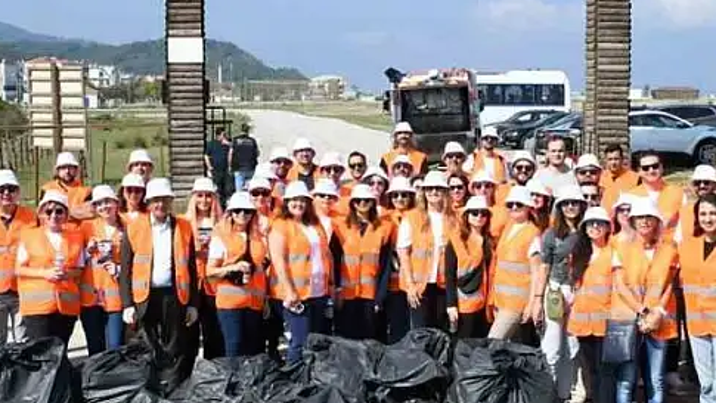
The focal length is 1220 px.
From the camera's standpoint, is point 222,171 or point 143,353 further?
point 222,171

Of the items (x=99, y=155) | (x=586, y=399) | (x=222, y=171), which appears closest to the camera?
(x=586, y=399)

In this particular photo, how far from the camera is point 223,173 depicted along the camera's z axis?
17.6 metres

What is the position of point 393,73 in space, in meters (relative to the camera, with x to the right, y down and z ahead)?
(0.74, -2.69, 25.64)

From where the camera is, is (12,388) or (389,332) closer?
(12,388)

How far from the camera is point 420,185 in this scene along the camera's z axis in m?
9.00

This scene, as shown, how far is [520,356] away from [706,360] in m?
1.12

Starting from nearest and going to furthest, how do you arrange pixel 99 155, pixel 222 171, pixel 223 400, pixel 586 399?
pixel 223 400
pixel 586 399
pixel 222 171
pixel 99 155

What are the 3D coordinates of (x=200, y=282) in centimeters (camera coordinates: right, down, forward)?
(-107, 55, 831)

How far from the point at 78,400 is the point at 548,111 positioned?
2977 cm

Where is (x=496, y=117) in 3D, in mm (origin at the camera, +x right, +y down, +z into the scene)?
(4105, -2489, 36226)

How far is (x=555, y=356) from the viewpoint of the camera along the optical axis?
25.9ft

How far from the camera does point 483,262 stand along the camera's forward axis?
8087 mm

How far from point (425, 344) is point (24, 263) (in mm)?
2673

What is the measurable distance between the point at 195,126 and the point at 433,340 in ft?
29.3

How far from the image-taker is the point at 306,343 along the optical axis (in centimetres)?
763

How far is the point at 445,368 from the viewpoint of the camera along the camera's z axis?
6942 millimetres

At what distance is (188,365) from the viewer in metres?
8.35

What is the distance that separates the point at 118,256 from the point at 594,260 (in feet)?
10.0

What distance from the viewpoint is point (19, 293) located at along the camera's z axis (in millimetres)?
7945

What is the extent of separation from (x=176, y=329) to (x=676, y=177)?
18239 mm

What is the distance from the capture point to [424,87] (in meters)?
24.8
